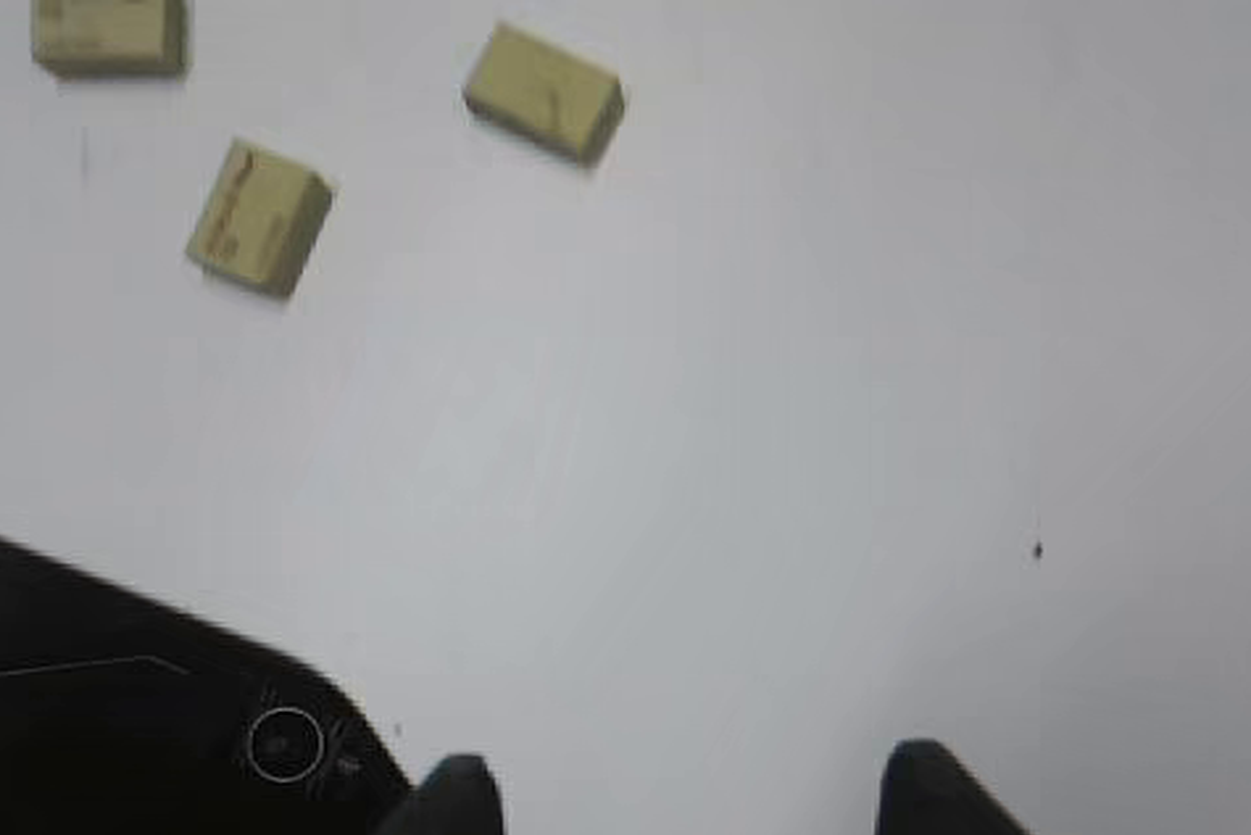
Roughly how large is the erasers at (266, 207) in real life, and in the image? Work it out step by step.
True size ≈ 3.1 cm
Edges: (233, 283), (288, 158)
Size in pixels = √((288 - 233)² + (283 - 158)²) = 137 px
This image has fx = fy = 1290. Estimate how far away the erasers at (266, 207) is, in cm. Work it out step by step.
Depth = focal length · true size / size in pixels = 1290 · 3.1 / 137 = 29.2 cm
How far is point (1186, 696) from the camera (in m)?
0.303
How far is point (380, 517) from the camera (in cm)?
30.6
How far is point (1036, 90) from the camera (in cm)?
31.0
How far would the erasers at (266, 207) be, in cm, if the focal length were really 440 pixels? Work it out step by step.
Depth = focal length · true size / size in pixels = 440 · 3.1 / 137 = 10.0 cm
